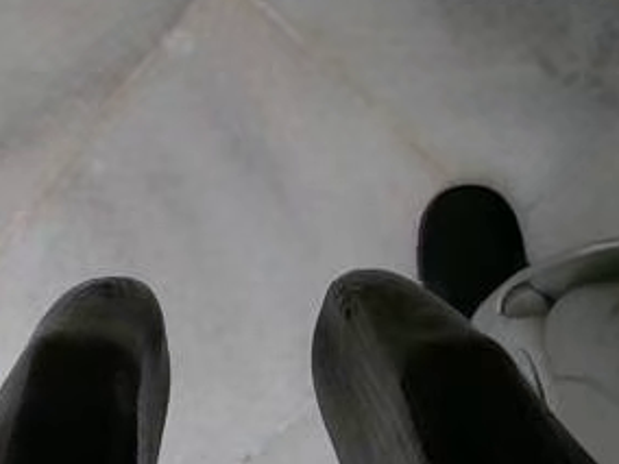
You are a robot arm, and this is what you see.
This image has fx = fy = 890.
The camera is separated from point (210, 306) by 66 centimeters.
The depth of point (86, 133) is 66 centimeters.
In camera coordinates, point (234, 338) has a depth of 66 centimeters.
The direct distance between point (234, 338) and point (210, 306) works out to 3 centimeters.
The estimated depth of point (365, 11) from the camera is 65 centimeters.
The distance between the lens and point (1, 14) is 66 centimeters.
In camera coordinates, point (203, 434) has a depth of 67 centimeters.
